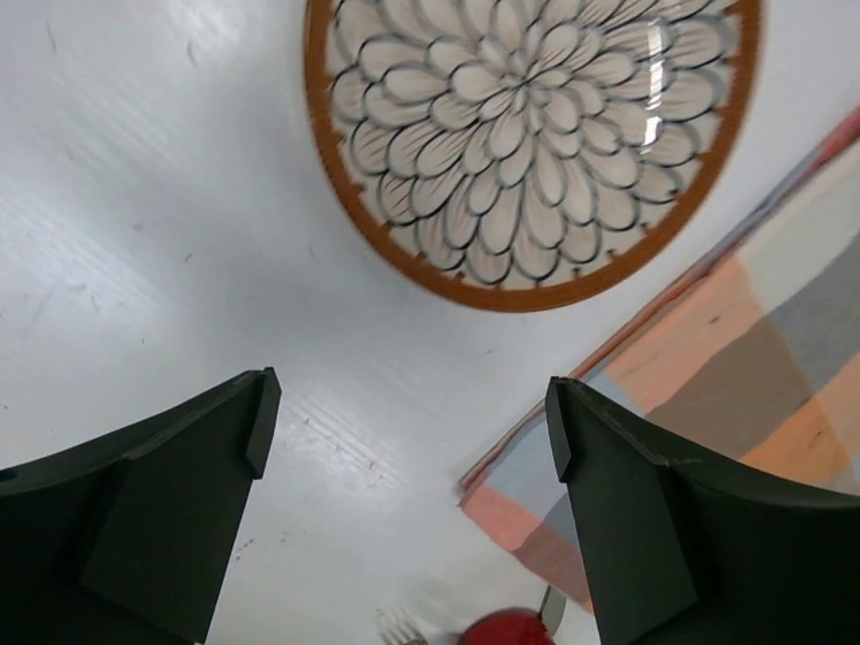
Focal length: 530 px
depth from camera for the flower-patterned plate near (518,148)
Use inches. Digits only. 10.3
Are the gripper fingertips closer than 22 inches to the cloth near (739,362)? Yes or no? Yes.
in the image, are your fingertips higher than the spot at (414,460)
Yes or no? Yes.
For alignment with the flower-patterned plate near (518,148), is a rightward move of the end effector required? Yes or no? Yes.
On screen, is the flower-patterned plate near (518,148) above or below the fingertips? Above.
